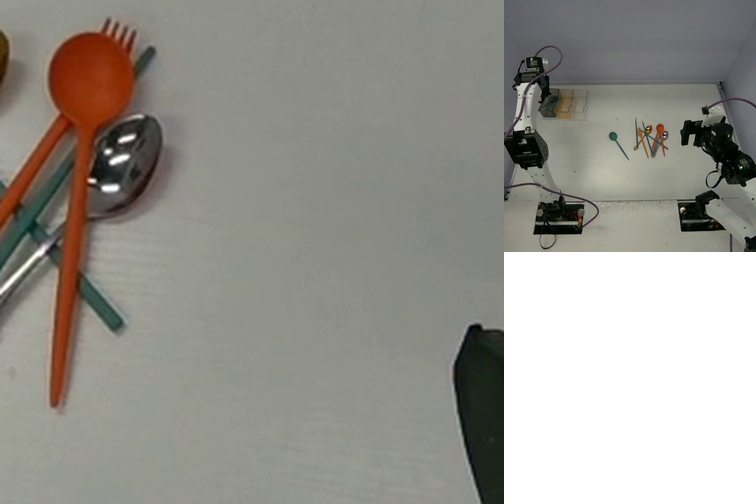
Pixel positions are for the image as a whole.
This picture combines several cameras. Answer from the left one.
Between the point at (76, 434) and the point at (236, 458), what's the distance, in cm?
7.1
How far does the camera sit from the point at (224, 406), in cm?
41.5
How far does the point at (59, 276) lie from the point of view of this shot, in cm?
41.9
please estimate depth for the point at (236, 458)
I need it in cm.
40.9
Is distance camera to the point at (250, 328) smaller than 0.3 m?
Nope.
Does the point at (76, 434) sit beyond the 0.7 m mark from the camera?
Nope.
